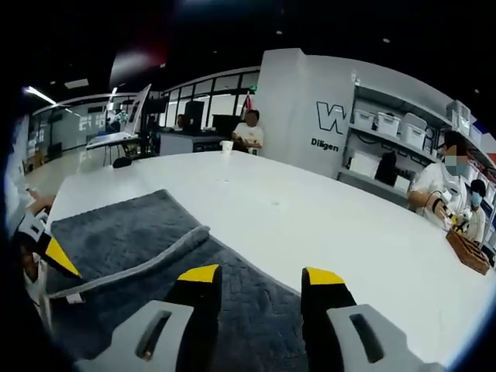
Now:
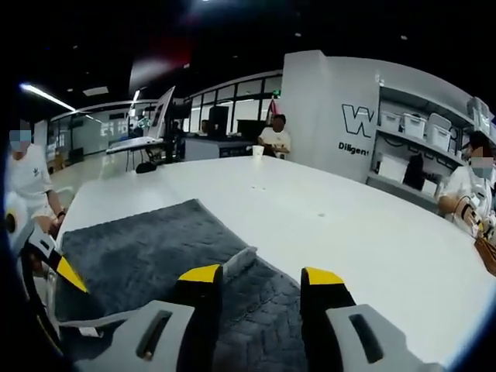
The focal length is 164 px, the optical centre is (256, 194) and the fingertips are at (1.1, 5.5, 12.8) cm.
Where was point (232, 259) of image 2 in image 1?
[187, 235]
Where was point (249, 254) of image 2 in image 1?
[202, 232]
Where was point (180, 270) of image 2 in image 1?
[148, 246]
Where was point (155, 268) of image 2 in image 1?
[128, 244]
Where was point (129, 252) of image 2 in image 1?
[107, 233]
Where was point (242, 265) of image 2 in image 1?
[196, 241]
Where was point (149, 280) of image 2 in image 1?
[123, 254]
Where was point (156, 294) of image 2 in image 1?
[129, 263]
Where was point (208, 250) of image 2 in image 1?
[171, 230]
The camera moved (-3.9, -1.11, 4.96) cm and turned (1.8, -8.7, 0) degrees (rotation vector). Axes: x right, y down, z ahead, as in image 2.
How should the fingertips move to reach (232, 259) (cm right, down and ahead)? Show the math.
Match in image 1: (187, 235)
Lens distortion: small
Corrected for the turn = (187, 235) rotated by (-1.8, 8.7, 0) degrees = (214, 238)
Parallax in y = 238 - 259 = -21 px
Pixels from centre = 238 - 194 = 44 px
Depth = (focal length × move down - pixels from centre × move ahead) / parallax = (164 × (-1.11) - 44 × 4.96) / (-21) = (-182.04 - 218.24) / (-21) = -400.28 / (-21) = 19.1 cm
Right of the camera ≈ -2.9 cm
Down from the camera ≈ 8.0 cm
Offset = (right, down, depth) - fingertips = (-2.9, 8.0, 19.1) - (1.1, 5.5, 12.8) = (-4.0, 2.5, 6.3) cm
Is that point where the fingertips would close? no
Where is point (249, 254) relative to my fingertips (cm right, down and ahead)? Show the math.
Match in image 1: (202, 232)
Lens distortion: too large to triangulate
Depth ≈ 20.6 cm
Right of the camera ≈ -0.9 cm
Down from the camera ≈ 8.0 cm
Offset = (right, down, depth) - fingertips = (-0.9, 8.0, 20.6) - (1.1, 5.5, 12.8) = (-2.0, 2.5, 7.8) cm
Is that point where the fingertips would close? no
